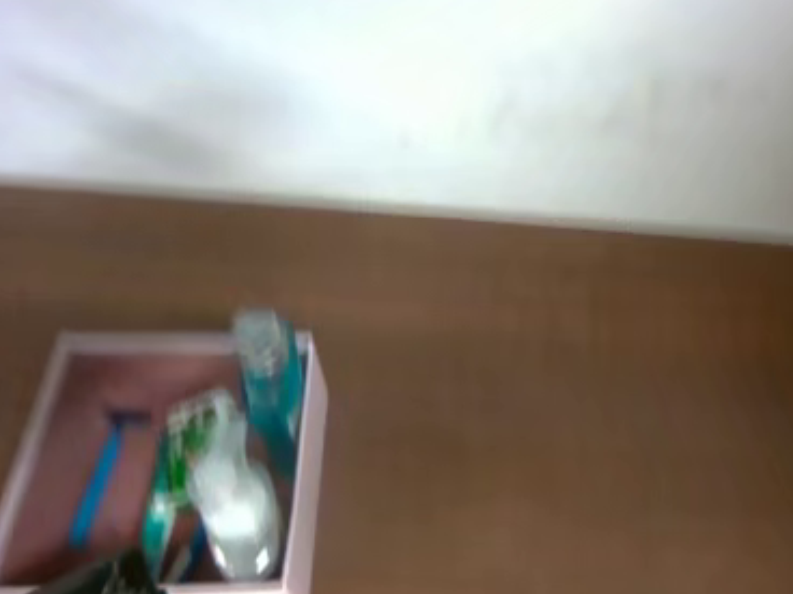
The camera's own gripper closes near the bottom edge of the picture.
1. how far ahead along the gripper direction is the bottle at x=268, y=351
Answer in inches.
13.1
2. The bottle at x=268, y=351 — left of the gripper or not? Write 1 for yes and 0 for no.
1
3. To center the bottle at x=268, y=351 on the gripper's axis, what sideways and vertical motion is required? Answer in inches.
left: 5.7 and down: 5.2
